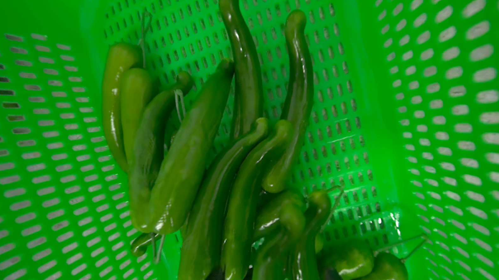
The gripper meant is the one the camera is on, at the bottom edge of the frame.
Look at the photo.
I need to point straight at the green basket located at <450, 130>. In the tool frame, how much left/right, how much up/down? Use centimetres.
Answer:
7.6 centimetres right, 5.4 centimetres up
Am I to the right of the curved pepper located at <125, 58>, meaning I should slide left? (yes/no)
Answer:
yes
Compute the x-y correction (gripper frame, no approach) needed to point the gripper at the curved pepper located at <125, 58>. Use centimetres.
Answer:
10.6 centimetres left, 7.9 centimetres up
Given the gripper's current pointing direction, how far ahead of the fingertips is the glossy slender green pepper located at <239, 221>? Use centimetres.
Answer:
3.4 centimetres
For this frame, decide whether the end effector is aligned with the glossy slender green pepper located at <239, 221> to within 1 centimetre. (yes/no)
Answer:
no
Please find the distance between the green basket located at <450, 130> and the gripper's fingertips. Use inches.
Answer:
3.9 inches
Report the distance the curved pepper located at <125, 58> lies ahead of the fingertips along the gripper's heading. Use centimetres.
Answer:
9.2 centimetres
